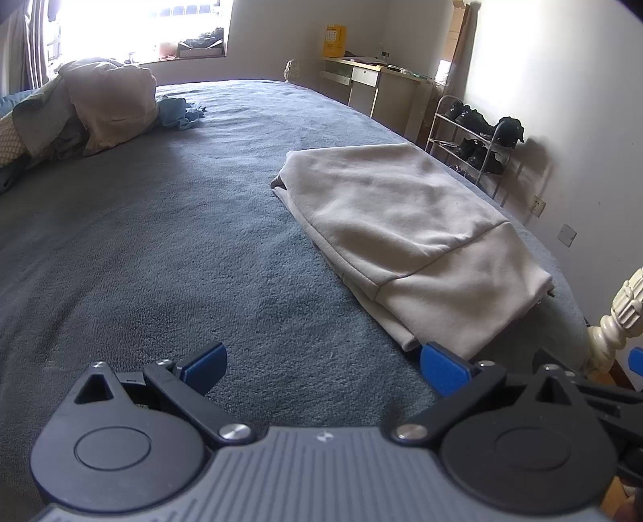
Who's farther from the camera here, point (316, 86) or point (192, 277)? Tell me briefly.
That would be point (316, 86).
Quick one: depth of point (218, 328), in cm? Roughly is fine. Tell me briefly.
Roughly 21 cm from the viewpoint.
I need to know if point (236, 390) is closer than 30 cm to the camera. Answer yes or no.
yes
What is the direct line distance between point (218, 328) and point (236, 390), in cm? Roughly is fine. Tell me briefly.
It comes to 5 cm.
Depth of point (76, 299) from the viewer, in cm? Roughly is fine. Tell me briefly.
About 20 cm.
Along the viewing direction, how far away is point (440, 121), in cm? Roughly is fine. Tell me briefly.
Approximately 154 cm.
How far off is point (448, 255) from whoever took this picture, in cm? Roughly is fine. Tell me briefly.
The depth is 26 cm.
